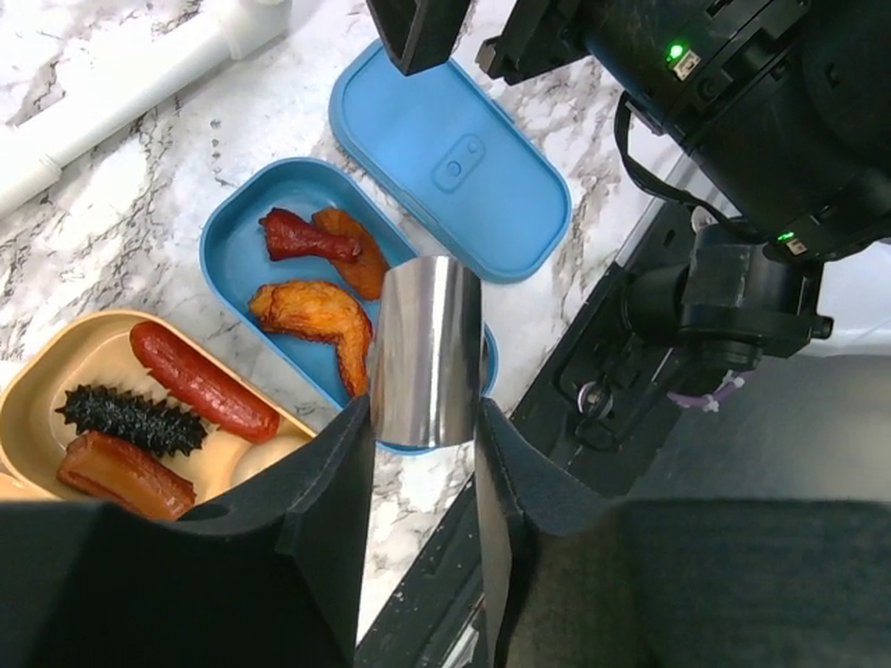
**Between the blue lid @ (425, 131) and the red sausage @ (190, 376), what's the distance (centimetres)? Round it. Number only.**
22

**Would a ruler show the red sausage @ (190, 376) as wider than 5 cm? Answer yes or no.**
no

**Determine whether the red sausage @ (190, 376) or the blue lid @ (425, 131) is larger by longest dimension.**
blue lid

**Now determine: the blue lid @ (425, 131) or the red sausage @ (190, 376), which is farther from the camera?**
blue lid

